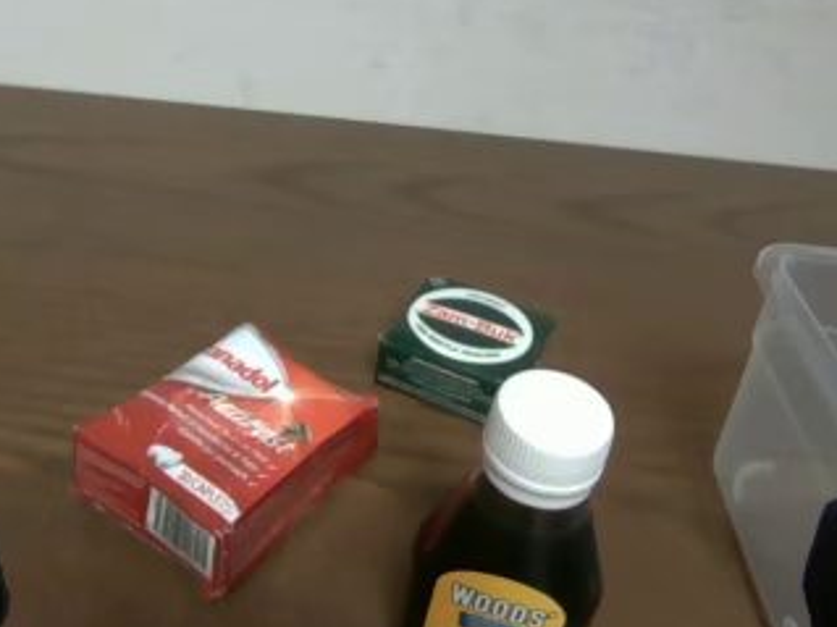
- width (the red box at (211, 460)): 8 centimeters
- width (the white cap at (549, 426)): 3 centimeters
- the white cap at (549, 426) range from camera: 20 centimeters
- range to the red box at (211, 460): 28 centimeters
